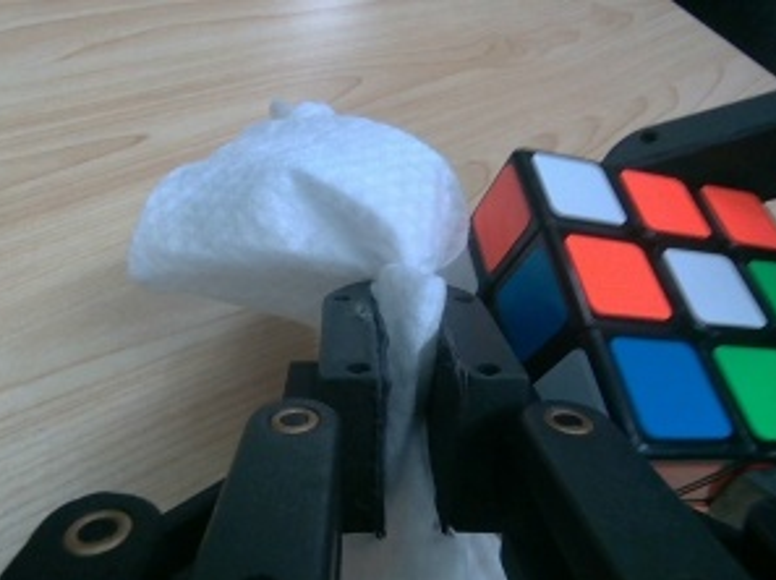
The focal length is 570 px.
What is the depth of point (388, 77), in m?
0.248
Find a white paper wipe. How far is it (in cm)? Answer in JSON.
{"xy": [320, 207], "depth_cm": 8.9}
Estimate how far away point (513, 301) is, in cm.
9.4
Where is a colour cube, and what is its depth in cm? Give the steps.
Location: (672, 327)
Endpoints: (552, 156), (765, 463)
Span in the image = √((765 - 552)² + (463 - 156)²) = 374 px
Physical span ≈ 5.6 cm
Depth = focal length · physical span / span in the image = 570 · 5.6 / 374 = 8.5 cm
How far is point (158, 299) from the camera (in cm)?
15.8
